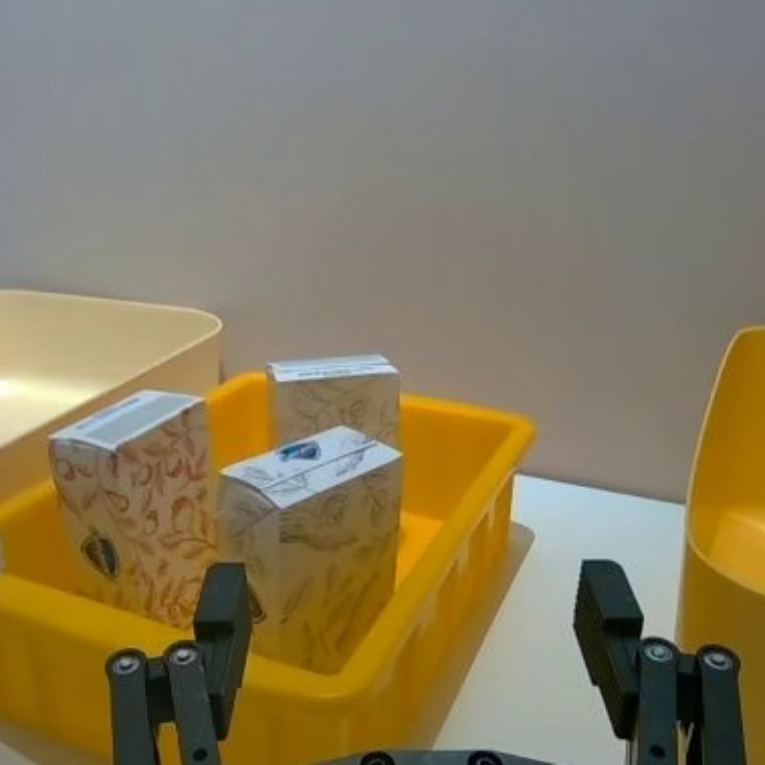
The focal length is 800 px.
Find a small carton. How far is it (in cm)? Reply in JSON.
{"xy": [307, 509], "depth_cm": 26.8}
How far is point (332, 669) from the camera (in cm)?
31.1
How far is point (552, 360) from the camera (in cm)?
49.4
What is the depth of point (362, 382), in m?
0.382
